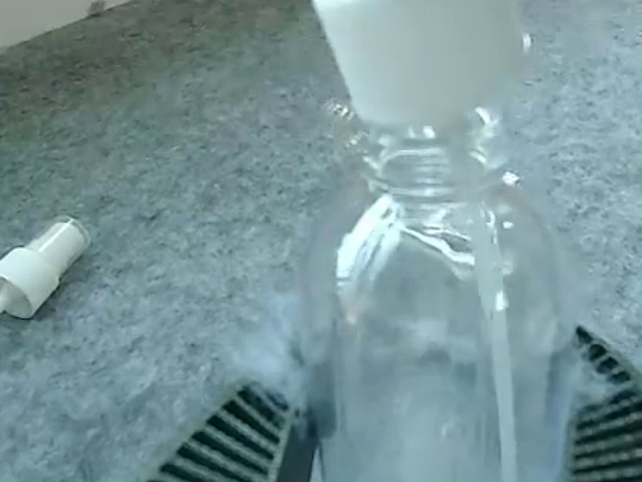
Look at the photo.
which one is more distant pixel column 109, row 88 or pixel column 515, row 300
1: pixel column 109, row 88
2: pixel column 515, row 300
1
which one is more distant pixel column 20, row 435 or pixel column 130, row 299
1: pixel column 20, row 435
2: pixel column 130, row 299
2
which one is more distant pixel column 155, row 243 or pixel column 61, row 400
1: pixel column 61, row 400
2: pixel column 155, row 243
2
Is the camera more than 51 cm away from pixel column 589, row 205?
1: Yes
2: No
2
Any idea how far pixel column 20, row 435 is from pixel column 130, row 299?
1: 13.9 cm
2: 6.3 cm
2
